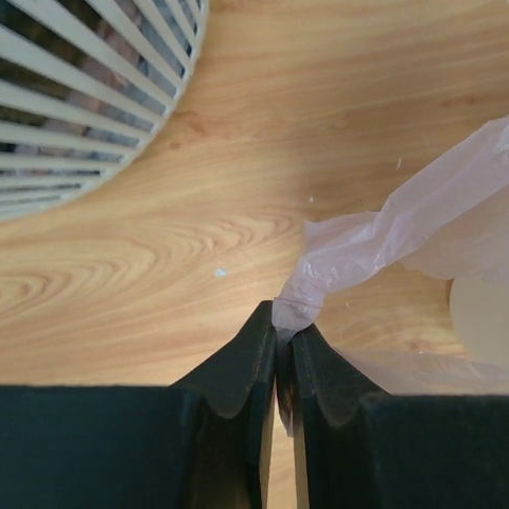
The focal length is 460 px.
Where would you grab the basket at (3, 98), its right or left side, to pull it in toward the middle of the image?
right
If something struck the basket at (3, 98) on its left as seen in the photo, would the basket at (3, 98) move toward the edge or the middle of the frame?
the middle
